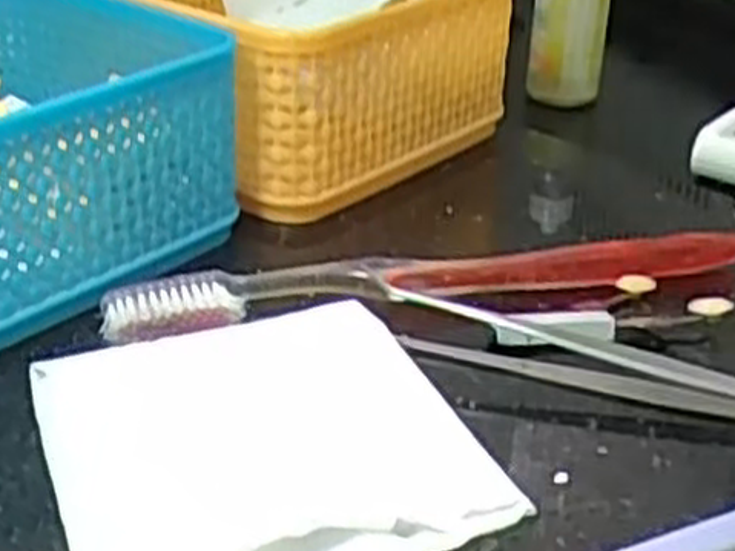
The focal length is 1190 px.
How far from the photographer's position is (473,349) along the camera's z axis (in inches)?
12.37

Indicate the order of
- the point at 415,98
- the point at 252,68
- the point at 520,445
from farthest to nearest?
the point at 415,98
the point at 252,68
the point at 520,445

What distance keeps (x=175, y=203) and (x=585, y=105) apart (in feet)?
0.86

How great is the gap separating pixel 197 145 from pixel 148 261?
0.120ft

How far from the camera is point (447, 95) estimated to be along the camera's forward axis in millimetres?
416

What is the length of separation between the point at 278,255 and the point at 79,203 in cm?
8.1

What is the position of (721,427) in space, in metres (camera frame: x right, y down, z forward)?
(0.086, 0.037, 0.297)

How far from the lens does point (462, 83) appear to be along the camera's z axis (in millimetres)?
420

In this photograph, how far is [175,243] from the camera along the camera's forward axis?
34.7cm

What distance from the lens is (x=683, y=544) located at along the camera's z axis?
0.827 ft

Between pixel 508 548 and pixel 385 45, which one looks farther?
pixel 385 45

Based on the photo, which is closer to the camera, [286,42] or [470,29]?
[286,42]

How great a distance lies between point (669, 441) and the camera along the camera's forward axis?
0.29 meters

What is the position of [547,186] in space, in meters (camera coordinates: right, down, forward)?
(0.086, -0.043, 0.576)

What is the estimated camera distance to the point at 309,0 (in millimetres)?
468

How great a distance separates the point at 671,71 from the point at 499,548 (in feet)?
1.46

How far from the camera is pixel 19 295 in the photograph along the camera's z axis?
1.009ft

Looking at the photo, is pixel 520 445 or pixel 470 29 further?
pixel 470 29

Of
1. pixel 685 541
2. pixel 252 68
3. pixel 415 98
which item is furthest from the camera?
pixel 415 98

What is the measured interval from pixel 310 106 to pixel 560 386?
117mm

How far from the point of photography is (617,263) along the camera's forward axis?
350mm

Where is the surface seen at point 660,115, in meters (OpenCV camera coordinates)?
(0.146, -0.080, 0.602)

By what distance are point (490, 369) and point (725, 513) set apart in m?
0.07
